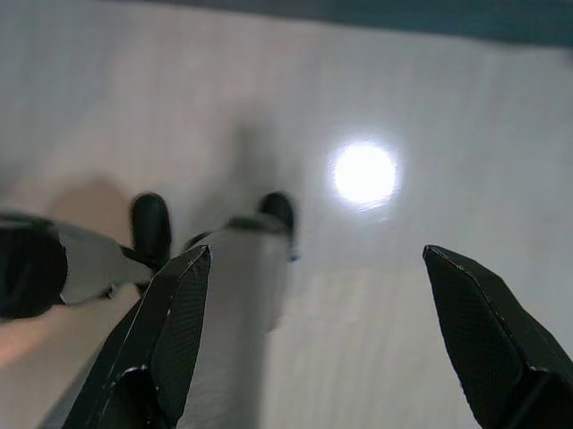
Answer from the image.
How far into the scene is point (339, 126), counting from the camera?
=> 59.3 centimeters
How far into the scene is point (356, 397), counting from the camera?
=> 65.7 centimeters
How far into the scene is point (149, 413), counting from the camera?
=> 7.1 centimeters
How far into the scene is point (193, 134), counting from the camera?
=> 62.0 centimeters
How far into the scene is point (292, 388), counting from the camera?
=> 65.7 centimeters
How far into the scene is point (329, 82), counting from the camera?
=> 58.7 centimeters
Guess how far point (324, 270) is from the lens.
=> 64.9 centimeters
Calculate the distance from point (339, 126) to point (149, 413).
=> 56.3 centimeters
